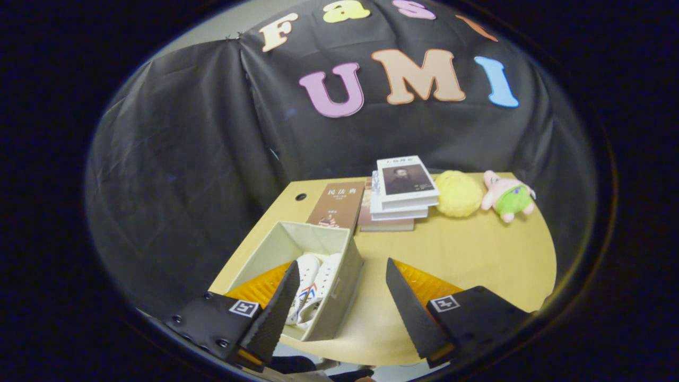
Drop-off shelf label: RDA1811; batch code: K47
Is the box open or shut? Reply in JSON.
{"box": "open"}
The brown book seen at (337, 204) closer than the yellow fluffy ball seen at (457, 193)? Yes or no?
No.
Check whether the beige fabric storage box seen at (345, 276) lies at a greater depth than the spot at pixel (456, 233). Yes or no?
No.
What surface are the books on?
The books are on a pale wooden table.
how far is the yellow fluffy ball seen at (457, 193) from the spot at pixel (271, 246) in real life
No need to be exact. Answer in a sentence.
distance from the spot at pixel (271, 246) to the yellow fluffy ball seen at (457, 193) is roughly 21in
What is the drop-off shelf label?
The drop-off shelf label is RDA1811.
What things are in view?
There are books, a box with white shoes in it, a fluffy yellow object, a pink and green plush toy, a table, colourful letters on a black cloth, and two gripper jaws.
